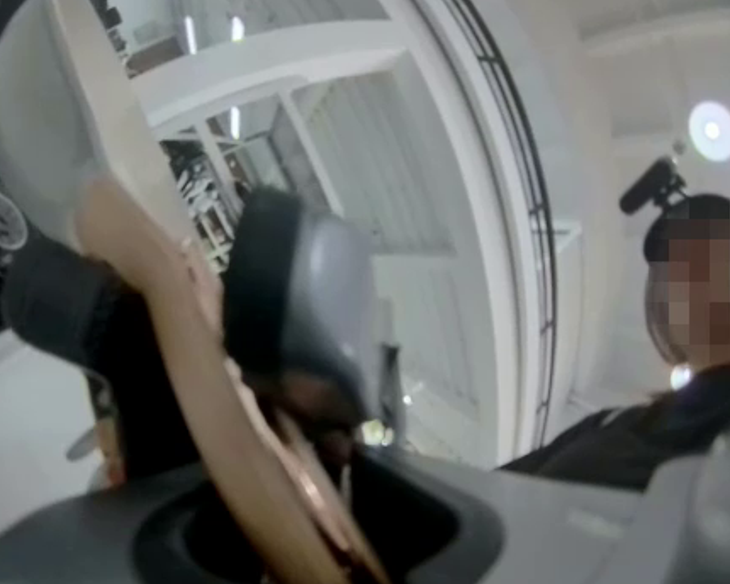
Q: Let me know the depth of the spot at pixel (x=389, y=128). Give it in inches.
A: about 85.2 inches
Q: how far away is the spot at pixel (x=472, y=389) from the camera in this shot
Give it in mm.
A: about 2908 millimetres
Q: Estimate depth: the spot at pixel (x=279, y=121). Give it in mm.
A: about 1270 millimetres
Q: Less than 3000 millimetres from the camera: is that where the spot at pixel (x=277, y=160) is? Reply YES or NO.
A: YES
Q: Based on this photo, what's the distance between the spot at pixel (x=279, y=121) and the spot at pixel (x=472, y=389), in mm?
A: about 3199 millimetres
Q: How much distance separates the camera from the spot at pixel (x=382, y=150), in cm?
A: about 237.6 centimetres
